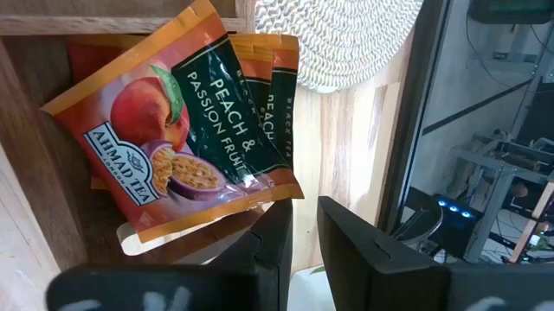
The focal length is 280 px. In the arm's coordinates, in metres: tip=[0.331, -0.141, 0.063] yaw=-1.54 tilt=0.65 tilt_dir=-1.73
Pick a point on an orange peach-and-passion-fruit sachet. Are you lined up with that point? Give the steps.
Orange peach-and-passion-fruit sachet: at (177, 142)
Where the gripper would land, going straight down: (217, 140)
Gap right in the image ≈ -0.036 m
Gap up in the image ≈ 0.026 m
Image right, in the arm's axes = (cos(yaw), sin(yaw)) = (cos(-1.54), sin(-1.54)) = (0.031, -1.000)
Image up, in the arm's axes = (-sin(yaw), cos(yaw)) = (1.000, 0.031)
Move = gap right · image right + gap up · image up = -0.036 · (0.031, -1.000) + 0.026 · (1.000, 0.031) = (0.025, 0.037) m
New position = tip + move = (0.331, -0.141) + (0.025, 0.037) = (0.356, -0.104) m
Distance to move = √(0.025² + 0.037²) = 0.045 m
Lined up (within 0.02 m)? 0.045 ≥ 0.02, so no
